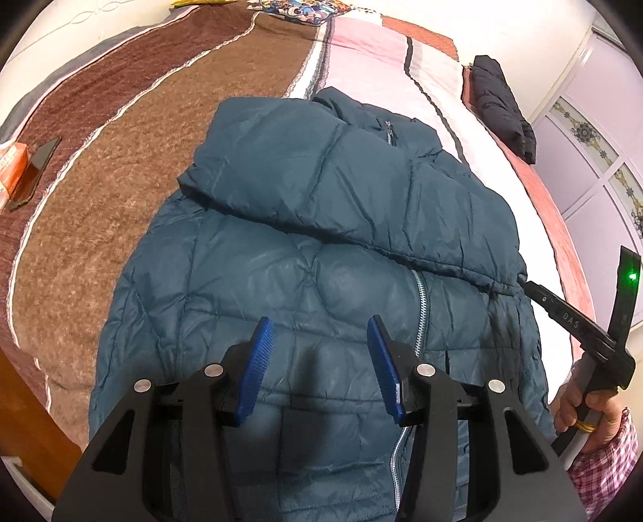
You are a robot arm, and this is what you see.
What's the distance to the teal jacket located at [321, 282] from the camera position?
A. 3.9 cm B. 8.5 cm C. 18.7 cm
C. 18.7 cm
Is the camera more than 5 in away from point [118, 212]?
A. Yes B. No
A. Yes
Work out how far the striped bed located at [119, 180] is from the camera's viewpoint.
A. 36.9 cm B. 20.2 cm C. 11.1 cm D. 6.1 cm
B. 20.2 cm
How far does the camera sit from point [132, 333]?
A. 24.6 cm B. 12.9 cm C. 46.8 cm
B. 12.9 cm
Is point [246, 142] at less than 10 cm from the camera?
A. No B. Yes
A. No
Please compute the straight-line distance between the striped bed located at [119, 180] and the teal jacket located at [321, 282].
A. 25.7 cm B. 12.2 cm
A. 25.7 cm
